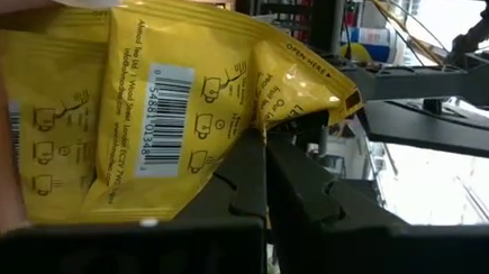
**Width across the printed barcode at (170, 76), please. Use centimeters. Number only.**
1.0

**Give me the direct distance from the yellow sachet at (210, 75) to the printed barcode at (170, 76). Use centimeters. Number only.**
1.0

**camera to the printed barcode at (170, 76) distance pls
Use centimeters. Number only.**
9.2

